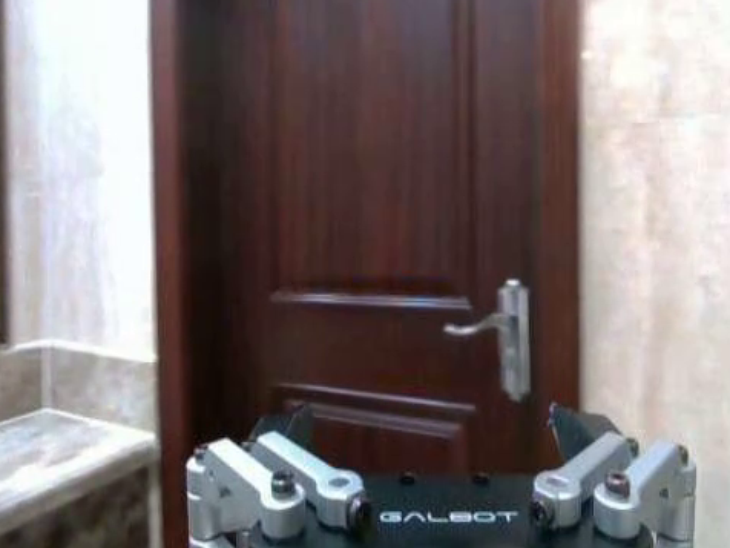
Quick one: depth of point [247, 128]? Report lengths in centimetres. 107.4cm
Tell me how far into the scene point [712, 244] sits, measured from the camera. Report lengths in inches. 23.6in
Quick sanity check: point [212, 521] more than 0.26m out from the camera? No
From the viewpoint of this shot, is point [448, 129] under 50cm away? No
